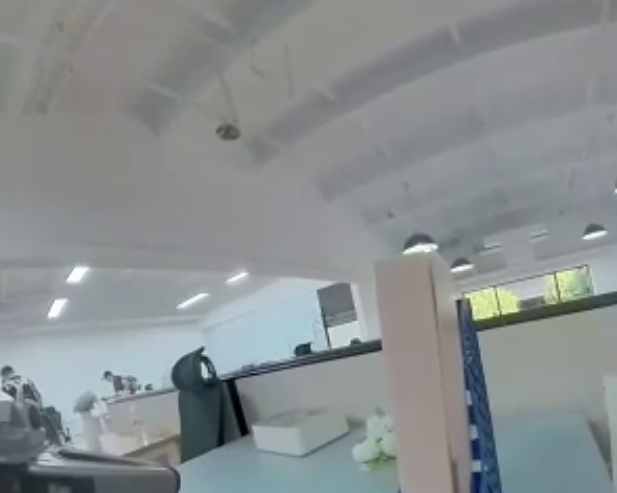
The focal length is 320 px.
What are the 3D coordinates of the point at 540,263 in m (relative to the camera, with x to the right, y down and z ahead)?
(4.303, 0.080, 5.015)

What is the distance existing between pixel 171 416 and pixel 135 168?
2.560 meters

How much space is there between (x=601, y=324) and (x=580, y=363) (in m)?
0.117

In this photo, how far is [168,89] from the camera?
2834mm

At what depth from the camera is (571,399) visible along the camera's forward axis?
1.771 ft

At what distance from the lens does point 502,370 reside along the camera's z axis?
674mm

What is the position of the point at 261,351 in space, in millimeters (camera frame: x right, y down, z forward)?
(-1015, 2054, 6301)

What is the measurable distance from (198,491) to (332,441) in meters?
0.393

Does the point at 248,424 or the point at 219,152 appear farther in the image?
the point at 219,152

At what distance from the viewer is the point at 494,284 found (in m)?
5.597

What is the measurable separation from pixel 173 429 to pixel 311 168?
155.64 inches

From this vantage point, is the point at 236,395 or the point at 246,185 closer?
the point at 236,395

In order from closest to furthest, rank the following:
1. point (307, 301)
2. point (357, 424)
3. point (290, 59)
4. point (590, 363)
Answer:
point (590, 363) → point (357, 424) → point (290, 59) → point (307, 301)

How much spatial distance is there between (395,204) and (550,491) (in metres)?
5.672

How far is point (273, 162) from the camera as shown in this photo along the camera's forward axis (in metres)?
4.721

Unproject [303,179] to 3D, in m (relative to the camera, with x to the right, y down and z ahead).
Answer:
(-0.094, -1.042, 5.199)

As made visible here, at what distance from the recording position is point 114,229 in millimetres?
3150

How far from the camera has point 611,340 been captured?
20.26 inches

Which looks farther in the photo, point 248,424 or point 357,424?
point 248,424

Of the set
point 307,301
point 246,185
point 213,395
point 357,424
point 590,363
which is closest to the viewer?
point 590,363

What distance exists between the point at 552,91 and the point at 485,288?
390.7 centimetres

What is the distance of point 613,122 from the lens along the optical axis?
123.72 inches

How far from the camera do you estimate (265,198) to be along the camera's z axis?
467.3 cm
